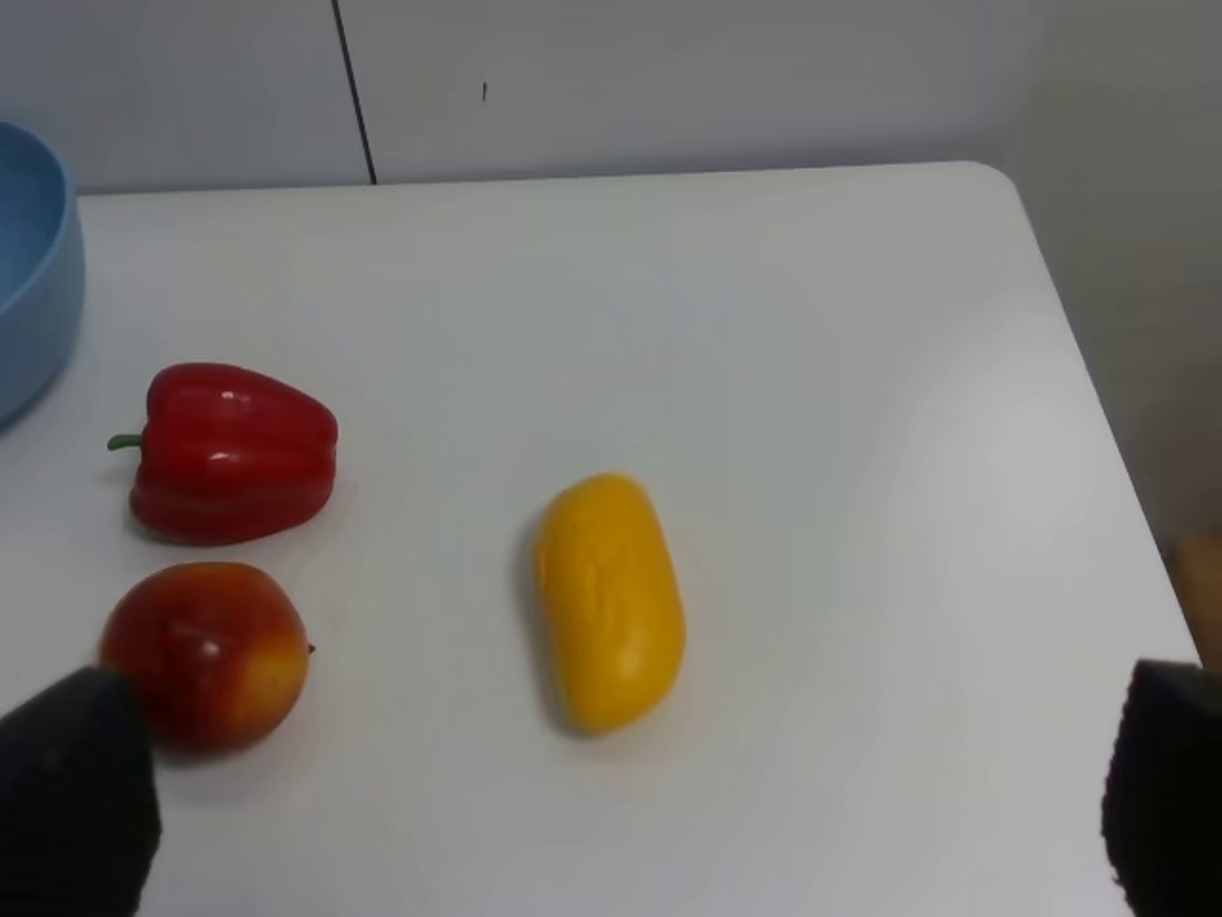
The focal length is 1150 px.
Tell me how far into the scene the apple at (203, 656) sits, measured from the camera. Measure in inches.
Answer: Maybe 17.1 inches.
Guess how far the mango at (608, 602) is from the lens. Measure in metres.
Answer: Close to 0.471 metres.
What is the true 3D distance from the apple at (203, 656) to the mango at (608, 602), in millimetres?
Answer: Just about 157 millimetres.
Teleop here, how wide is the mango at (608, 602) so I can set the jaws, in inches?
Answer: Close to 2.4 inches.
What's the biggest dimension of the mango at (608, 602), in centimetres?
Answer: Maybe 11.1 centimetres.
